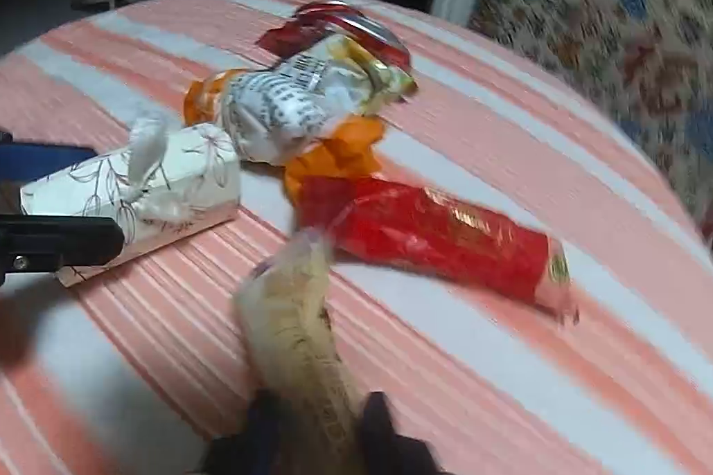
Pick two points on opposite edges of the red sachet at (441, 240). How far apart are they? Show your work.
Real span ≈ 3.3 cm
Edges: (432, 273), (455, 199)
Span in pixels = sqrt((455 - 432)^2 + (273 - 199)^2) = 77 px
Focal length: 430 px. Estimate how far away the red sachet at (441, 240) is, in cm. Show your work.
Distance from the camera = focal length * real span / span in pixels = 430 * 3.3 / 77 = 18.4 cm
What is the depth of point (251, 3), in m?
0.352
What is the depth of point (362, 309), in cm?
16.8
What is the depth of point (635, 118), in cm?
47.2
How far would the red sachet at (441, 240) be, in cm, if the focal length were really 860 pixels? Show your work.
Distance from the camera = focal length * real span / span in pixels = 860 * 3.3 / 77 = 36.9 cm
